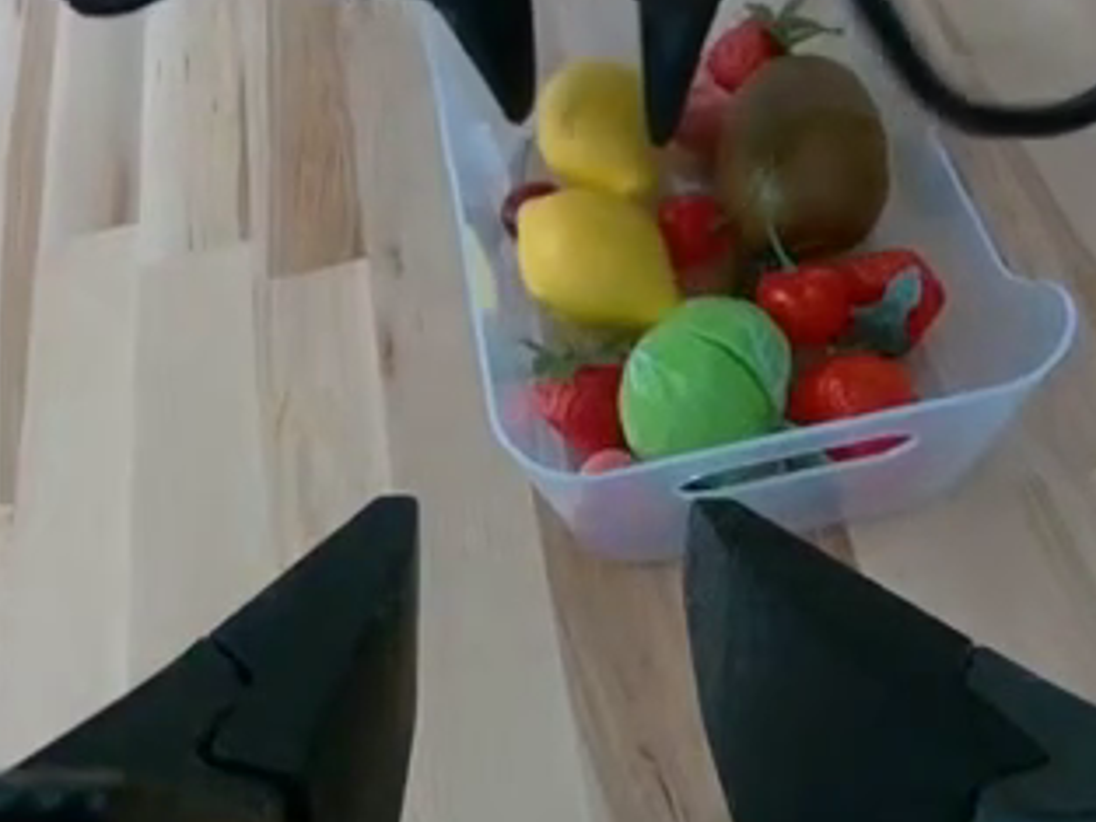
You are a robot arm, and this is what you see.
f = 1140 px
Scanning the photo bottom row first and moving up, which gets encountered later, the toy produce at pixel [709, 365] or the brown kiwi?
the brown kiwi
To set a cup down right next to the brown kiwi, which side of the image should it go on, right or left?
right
